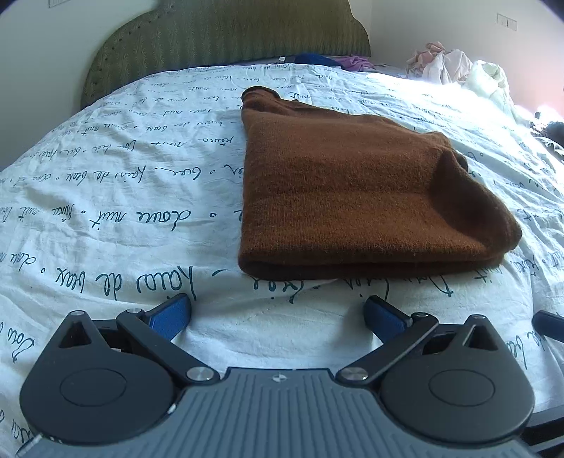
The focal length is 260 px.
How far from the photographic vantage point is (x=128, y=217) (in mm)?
188

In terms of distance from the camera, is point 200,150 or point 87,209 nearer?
point 87,209

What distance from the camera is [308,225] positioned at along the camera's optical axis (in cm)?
14.5

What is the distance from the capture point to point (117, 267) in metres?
0.15

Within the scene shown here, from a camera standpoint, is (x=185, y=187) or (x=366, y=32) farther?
(x=366, y=32)

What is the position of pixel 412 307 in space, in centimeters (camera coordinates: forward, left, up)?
(13.5, -7.8, -4.2)

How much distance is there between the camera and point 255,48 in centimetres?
110.7

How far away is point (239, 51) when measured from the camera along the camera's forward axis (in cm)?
105.9

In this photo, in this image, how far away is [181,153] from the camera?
0.854 ft

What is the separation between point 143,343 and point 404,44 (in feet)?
7.99

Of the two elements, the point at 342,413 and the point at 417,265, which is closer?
the point at 342,413

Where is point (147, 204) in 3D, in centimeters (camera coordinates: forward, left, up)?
(20.0, 10.9, 2.6)

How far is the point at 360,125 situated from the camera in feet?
0.83

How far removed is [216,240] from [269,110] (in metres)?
0.23

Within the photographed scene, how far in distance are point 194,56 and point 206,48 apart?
0.07 m

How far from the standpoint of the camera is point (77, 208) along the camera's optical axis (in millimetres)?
195

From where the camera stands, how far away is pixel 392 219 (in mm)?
154

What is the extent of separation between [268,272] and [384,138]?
0.564 ft

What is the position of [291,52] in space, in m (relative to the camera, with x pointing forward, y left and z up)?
(1.275, -0.082, 1.083)

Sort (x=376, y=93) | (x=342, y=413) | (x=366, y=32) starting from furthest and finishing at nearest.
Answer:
(x=366, y=32) > (x=376, y=93) > (x=342, y=413)

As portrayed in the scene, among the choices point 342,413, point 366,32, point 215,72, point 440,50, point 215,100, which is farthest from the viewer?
point 366,32

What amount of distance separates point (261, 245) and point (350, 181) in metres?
0.08

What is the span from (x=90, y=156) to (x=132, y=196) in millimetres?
142
